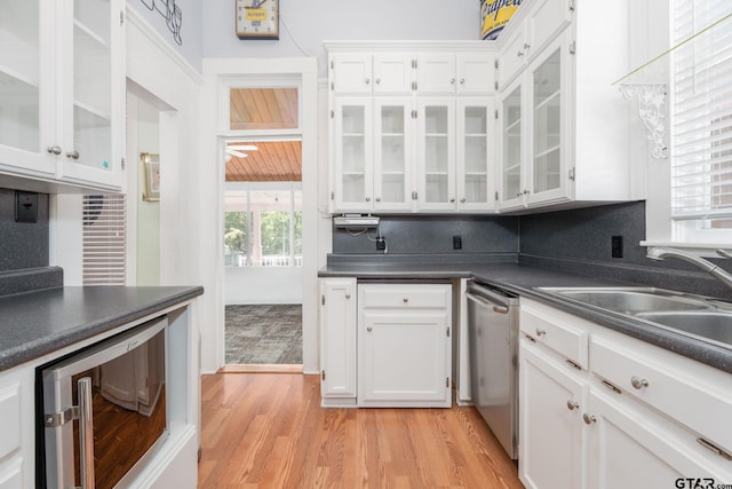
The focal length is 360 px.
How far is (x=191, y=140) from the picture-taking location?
2838mm

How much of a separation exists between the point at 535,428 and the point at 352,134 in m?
2.10

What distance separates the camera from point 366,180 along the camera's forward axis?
2635 mm

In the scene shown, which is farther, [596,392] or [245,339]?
[245,339]

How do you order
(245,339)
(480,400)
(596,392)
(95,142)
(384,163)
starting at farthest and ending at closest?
(245,339)
(384,163)
(480,400)
(95,142)
(596,392)

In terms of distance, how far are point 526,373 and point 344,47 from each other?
2.36 m

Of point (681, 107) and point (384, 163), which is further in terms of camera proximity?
point (384, 163)

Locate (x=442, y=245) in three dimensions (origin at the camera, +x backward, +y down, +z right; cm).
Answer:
(-297, 1, 62)

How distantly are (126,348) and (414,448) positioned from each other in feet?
4.89

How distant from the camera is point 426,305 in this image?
2.30m

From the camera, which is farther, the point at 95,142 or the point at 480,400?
the point at 480,400

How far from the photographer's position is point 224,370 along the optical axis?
9.84ft

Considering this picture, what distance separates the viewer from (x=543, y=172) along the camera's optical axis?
2041 millimetres

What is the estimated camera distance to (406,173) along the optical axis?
2.64 metres

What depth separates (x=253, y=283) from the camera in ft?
19.9

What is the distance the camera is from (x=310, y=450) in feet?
6.27

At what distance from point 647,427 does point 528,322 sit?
66 centimetres

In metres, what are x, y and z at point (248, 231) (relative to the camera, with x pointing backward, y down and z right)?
(-6.59, -0.23, -2.12)

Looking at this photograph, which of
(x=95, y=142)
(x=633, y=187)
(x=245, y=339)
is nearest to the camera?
(x=95, y=142)

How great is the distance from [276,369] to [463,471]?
1764 mm

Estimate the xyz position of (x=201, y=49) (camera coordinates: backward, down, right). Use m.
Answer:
(-2.96, -1.57, -1.33)

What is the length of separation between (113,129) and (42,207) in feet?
1.54

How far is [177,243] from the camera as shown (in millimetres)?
2699
